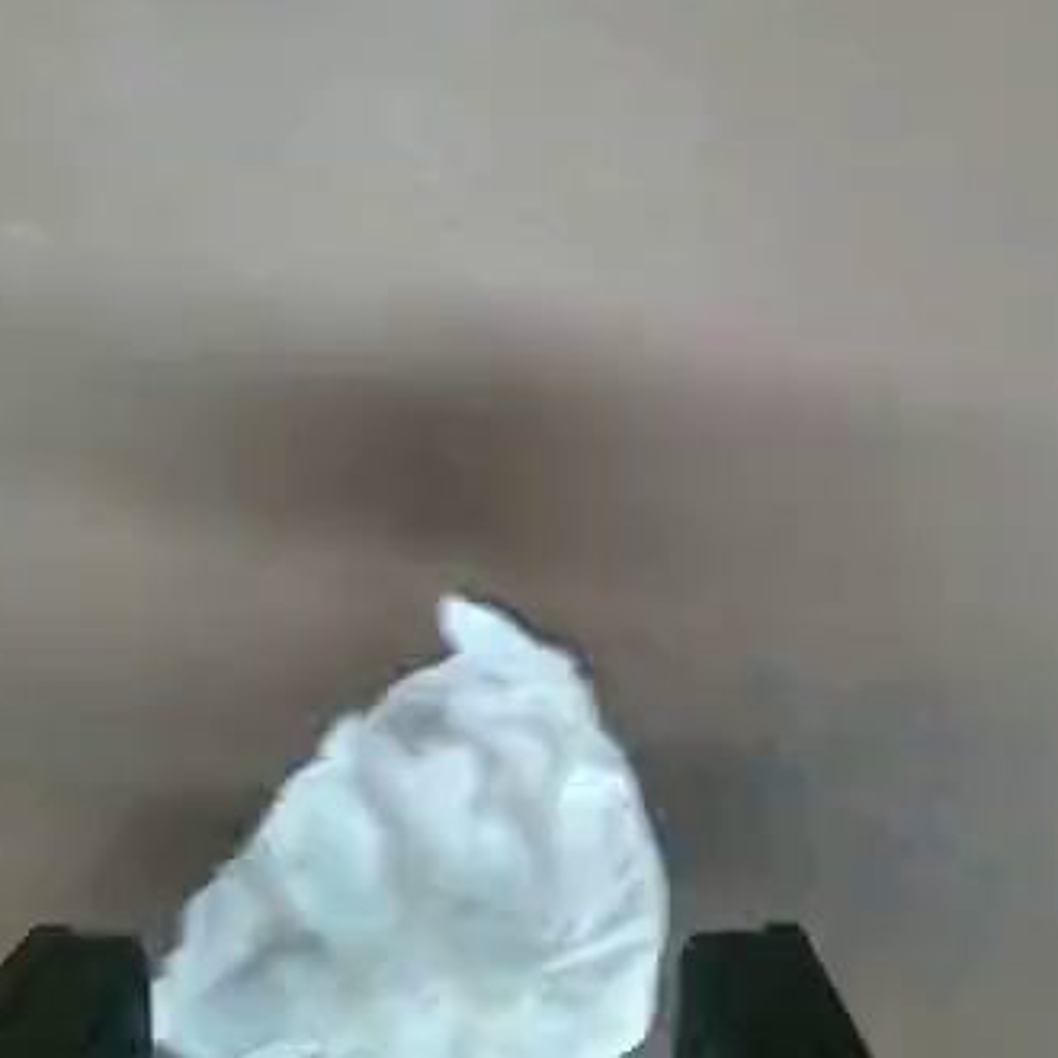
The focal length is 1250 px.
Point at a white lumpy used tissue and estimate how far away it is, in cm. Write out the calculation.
Pixel: (444, 905)
Opposite edges: (287, 787), (617, 1057)
Apparent size = √((617 - 287)² + (1057 - 787)²) = 426 px
Actual size ≈ 7.2 cm
Distance from the camera = focal length × actual size / apparent size = 1250 × 7.2 / 426 = 21.1 cm
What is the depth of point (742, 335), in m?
0.220
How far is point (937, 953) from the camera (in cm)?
24.5
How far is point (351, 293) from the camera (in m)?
0.217
